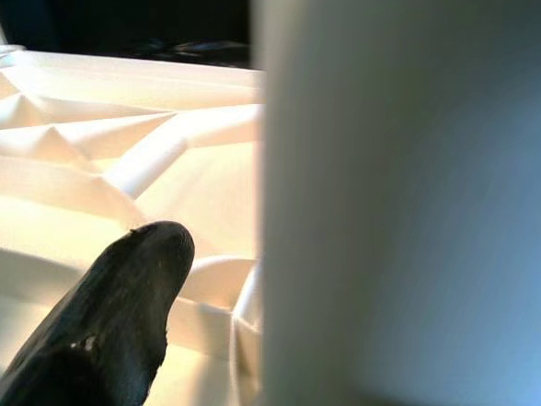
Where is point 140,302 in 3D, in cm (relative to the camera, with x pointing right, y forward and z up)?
(-2.4, 6.9, -1.8)

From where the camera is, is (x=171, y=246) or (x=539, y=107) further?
(x=171, y=246)

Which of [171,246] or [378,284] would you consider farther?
[171,246]

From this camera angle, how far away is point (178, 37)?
0.82m

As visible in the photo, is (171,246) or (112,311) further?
(171,246)

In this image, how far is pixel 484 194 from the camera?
42 millimetres

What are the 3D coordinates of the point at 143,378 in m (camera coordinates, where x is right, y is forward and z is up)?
(-0.023, 0.068, -0.032)

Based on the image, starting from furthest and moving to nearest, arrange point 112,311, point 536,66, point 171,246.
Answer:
point 171,246 > point 112,311 > point 536,66

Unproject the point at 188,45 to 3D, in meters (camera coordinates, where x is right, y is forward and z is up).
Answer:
(-0.184, 0.816, 0.350)

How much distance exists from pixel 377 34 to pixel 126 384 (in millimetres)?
66

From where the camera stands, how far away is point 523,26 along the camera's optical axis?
0.119ft

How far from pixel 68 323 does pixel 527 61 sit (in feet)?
0.23

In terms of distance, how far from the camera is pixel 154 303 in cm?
7.3

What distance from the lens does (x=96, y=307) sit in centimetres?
6.2

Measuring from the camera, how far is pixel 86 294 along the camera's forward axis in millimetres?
65

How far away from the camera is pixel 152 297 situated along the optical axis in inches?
2.86

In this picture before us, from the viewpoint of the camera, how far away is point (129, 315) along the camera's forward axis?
65 millimetres

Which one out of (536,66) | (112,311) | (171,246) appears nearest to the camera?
(536,66)

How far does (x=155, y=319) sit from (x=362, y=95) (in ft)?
0.19

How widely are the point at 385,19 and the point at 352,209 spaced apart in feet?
0.08

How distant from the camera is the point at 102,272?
0.225ft

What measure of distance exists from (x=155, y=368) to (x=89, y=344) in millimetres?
22

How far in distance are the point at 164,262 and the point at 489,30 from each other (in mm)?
70
